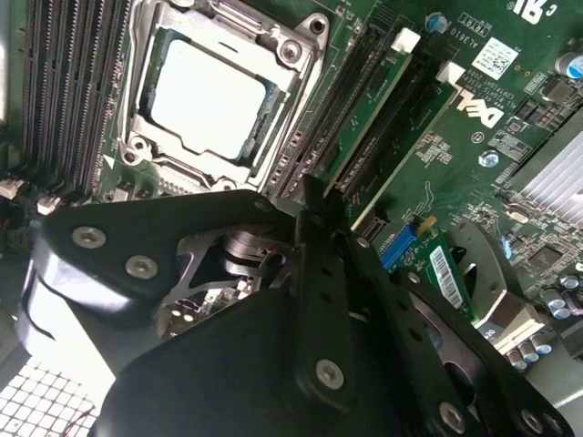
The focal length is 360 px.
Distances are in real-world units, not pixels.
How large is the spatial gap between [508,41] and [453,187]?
0.207 ft

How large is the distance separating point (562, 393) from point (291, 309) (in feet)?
0.683

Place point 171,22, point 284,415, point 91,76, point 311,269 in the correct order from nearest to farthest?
point 284,415 < point 311,269 < point 171,22 < point 91,76

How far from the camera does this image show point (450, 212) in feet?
0.580

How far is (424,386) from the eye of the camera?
0.071 meters

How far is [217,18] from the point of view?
0.138 meters

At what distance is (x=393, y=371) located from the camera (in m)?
0.078

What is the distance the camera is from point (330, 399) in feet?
0.199

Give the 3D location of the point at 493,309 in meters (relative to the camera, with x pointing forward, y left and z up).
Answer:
(0.118, -0.067, -0.031)

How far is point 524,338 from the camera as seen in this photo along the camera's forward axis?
194mm

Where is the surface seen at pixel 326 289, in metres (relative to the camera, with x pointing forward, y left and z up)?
(0.088, -0.009, -0.018)

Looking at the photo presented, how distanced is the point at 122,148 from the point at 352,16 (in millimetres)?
123

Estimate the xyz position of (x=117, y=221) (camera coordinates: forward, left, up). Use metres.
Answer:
(0.082, 0.039, -0.001)

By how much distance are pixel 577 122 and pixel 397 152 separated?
2.79 inches

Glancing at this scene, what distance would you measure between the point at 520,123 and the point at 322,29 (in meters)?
0.091

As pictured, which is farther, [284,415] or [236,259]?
[236,259]

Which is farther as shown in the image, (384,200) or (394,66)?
(384,200)

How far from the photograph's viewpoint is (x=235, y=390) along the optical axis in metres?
0.062

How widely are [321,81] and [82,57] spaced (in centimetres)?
10.5

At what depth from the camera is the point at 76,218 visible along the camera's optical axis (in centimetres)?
7.6

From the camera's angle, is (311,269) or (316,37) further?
(316,37)

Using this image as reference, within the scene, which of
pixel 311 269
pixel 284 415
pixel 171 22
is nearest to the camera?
pixel 284 415

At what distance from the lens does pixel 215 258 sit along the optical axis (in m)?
0.111
